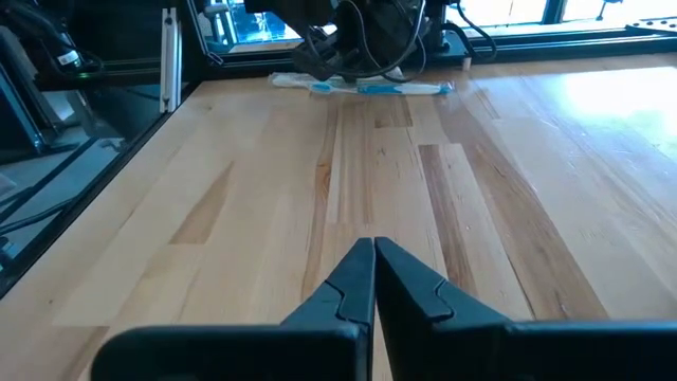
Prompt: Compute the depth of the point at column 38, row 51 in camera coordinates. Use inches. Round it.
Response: 21 inches

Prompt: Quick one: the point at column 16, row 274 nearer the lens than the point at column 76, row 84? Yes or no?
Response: Yes

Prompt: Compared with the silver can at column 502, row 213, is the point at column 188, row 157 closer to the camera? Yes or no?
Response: Can't see any silver can

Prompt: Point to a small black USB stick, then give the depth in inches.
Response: Not visible

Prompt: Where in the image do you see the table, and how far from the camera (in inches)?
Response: column 372, row 201, 12 inches

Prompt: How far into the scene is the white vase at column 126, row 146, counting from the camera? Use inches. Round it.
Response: No white vase visible

